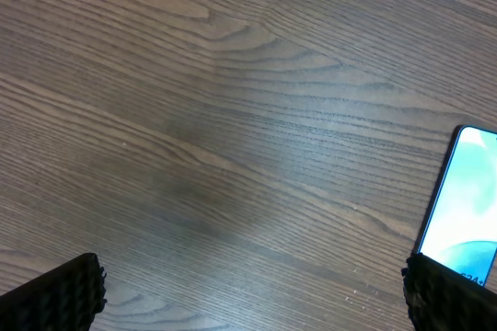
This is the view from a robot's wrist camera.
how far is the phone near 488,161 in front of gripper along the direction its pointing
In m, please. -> About 0.185 metres
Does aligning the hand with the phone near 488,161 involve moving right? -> Yes
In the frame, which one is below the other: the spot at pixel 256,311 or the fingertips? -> The spot at pixel 256,311
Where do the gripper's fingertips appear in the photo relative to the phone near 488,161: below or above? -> Below
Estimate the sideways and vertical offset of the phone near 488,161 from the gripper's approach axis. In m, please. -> Right 0.231 metres and down 0.048 metres
